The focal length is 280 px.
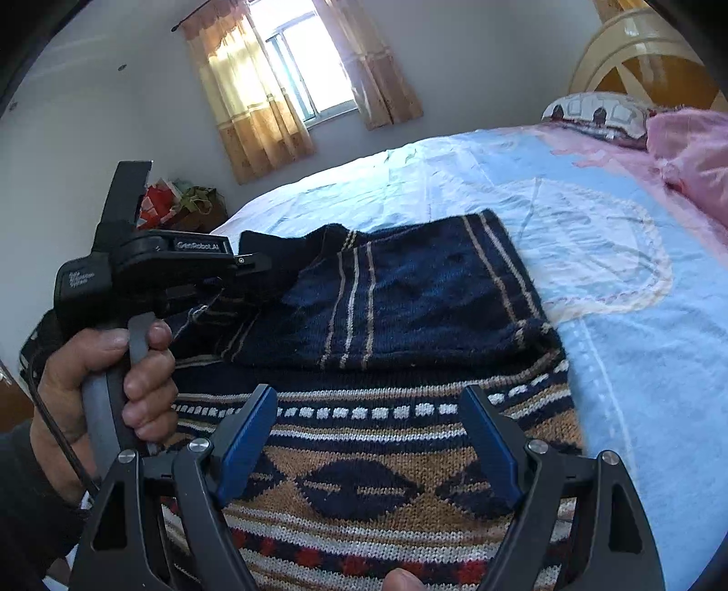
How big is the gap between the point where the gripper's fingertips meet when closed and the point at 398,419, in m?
0.039

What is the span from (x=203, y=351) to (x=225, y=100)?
2.390m

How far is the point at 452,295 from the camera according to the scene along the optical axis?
21.2 cm

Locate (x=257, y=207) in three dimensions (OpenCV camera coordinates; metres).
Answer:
(-0.438, -0.424, 1.011)

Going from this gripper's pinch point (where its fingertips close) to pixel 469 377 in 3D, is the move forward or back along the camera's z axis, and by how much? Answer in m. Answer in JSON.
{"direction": "forward", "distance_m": 0.029}

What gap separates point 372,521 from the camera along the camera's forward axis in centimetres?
10.8

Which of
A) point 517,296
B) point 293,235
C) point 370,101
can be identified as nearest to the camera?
point 517,296

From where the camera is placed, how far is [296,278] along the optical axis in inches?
12.41

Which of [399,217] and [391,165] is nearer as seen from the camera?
[399,217]

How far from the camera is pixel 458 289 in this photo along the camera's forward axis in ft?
0.701

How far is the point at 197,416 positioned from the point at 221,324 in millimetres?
107

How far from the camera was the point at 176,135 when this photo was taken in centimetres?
179.8

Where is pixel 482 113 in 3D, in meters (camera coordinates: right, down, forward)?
(0.830, -1.411, 1.481)

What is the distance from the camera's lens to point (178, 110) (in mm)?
1632

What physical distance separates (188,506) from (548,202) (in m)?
0.439

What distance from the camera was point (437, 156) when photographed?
65.3 centimetres

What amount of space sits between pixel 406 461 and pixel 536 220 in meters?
0.316

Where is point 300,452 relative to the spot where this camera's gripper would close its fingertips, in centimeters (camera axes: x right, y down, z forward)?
(-4.1, 5.0, 2.4)

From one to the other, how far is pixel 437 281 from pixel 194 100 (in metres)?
2.810

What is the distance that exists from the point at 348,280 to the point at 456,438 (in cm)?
19.1

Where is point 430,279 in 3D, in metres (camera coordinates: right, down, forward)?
(0.056, -0.028, 0.237)

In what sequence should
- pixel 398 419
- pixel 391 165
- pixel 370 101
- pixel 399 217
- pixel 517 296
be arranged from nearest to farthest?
pixel 398 419, pixel 517 296, pixel 399 217, pixel 391 165, pixel 370 101

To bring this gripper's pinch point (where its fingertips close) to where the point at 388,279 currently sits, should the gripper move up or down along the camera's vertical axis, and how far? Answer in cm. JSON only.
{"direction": "up", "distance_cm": 6.6}

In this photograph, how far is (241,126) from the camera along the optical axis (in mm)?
1732

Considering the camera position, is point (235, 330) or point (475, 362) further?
point (235, 330)

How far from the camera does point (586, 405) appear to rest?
4.47 inches

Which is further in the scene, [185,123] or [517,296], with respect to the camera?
[185,123]
